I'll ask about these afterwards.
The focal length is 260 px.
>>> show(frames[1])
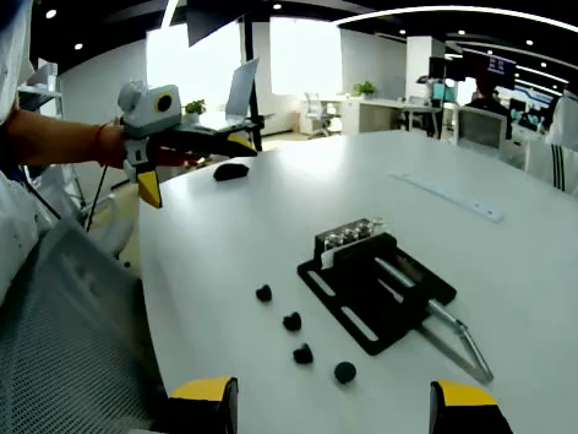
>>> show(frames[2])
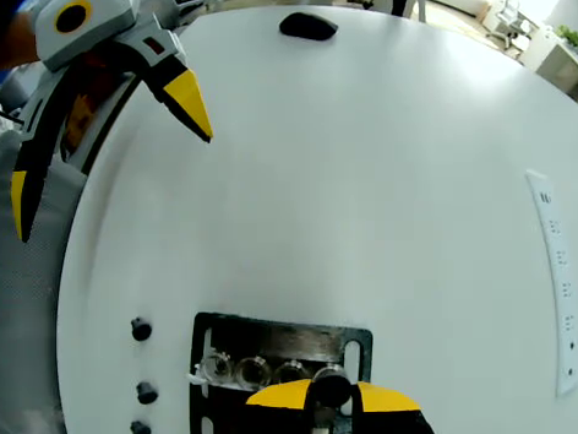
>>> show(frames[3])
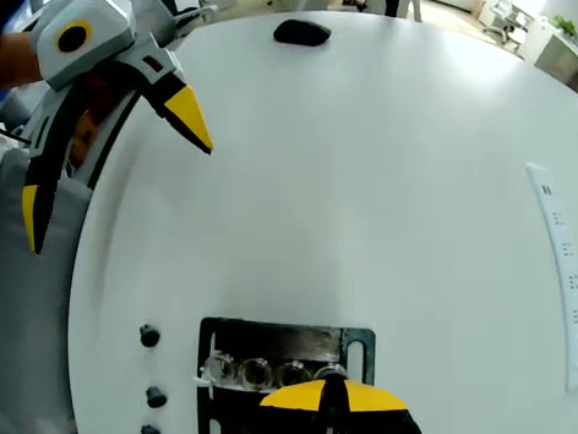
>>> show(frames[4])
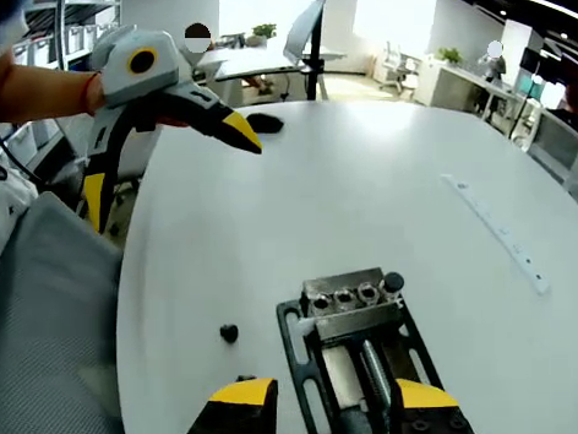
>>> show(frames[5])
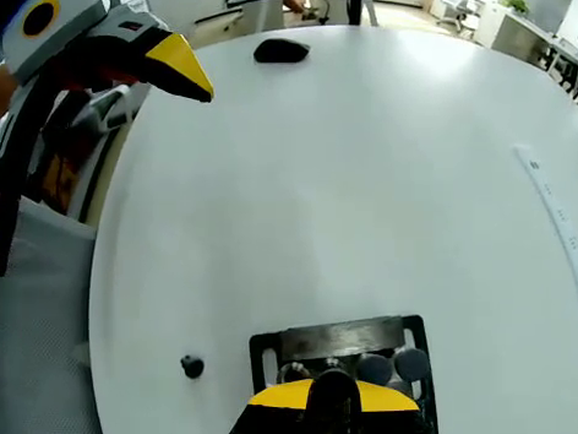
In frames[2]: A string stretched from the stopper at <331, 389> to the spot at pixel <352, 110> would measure 27.2cm.
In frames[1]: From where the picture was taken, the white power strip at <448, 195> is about 49.3cm away.
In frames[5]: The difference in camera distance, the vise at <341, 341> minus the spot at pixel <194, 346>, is -5.0cm.
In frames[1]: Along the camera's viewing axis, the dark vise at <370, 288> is 26.4cm out.
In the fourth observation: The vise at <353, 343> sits 19.9cm from the camera.
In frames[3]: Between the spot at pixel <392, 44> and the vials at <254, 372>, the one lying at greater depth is the spot at pixel <392, 44>.
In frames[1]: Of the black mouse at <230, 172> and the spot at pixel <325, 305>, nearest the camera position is the spot at pixel <325, 305>.
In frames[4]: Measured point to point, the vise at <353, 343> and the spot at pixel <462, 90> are 438.9cm apart.
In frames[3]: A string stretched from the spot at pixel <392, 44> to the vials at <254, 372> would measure 50.8cm.
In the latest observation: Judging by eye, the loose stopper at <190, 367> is 17.0cm from the camera.
